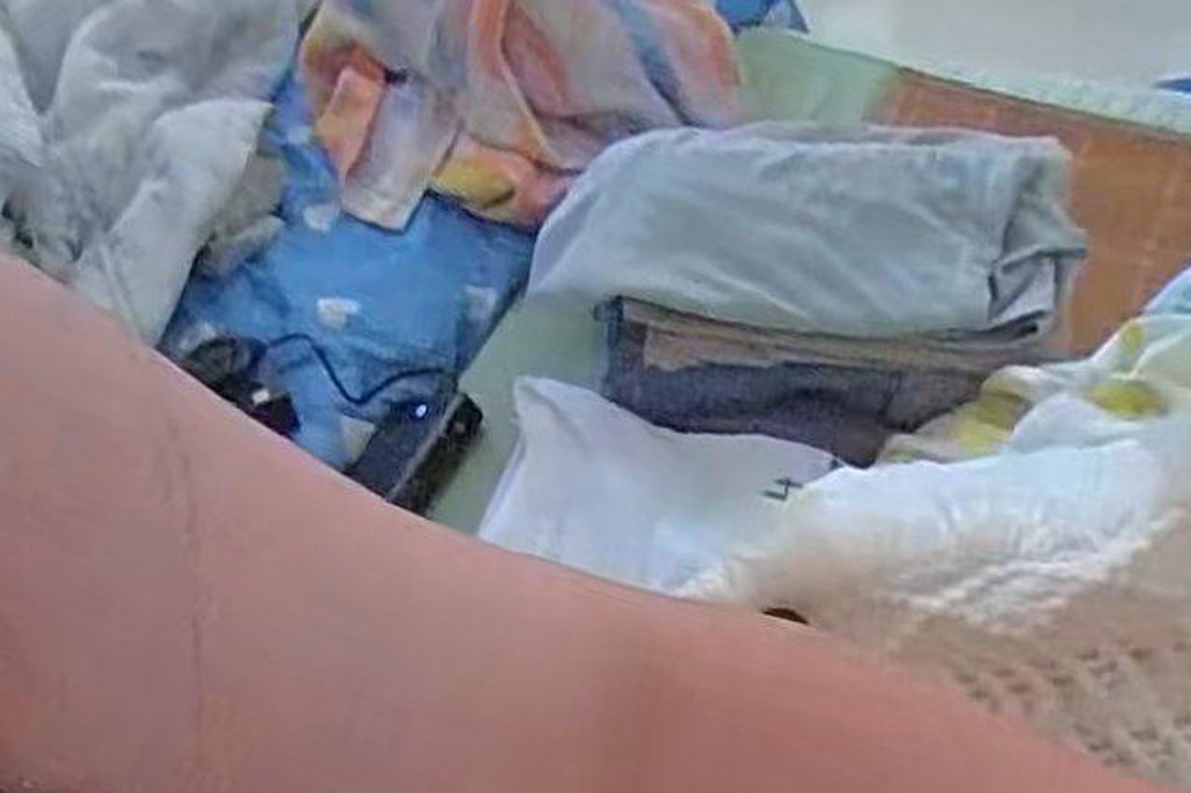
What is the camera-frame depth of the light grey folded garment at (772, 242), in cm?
76.3
